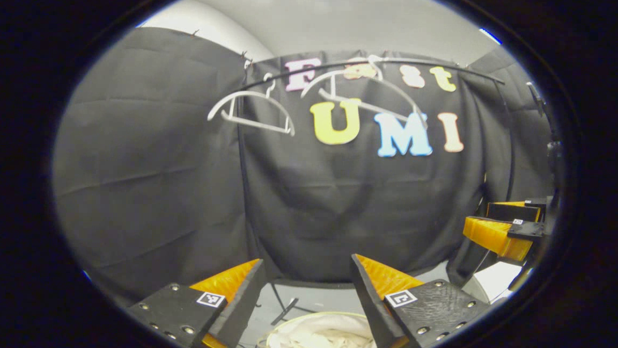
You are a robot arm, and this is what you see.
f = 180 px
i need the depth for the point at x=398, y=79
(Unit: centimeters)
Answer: 87.3 cm
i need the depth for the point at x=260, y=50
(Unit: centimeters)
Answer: 200.7 cm
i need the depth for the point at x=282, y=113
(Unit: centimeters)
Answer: 104.4 cm
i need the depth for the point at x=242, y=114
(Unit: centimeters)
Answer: 106.8 cm
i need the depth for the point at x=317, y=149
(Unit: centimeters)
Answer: 95.5 cm
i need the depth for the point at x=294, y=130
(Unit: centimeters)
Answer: 98.7 cm
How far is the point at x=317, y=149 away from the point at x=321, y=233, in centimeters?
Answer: 56.5 cm
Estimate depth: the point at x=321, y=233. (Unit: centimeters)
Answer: 96.5 cm
